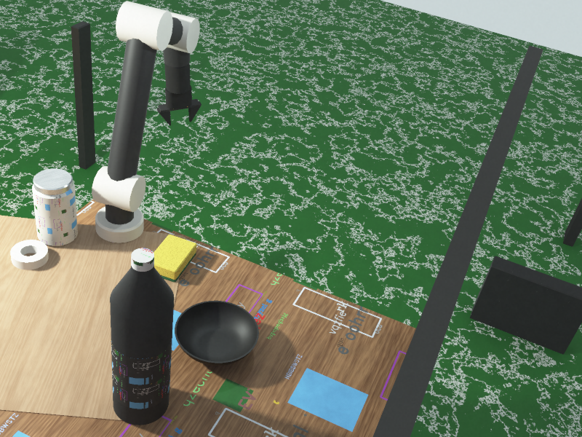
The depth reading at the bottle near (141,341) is 0.93 meters.
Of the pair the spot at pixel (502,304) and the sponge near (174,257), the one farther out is the spot at pixel (502,304).
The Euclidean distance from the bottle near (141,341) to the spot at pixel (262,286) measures 0.43 meters.
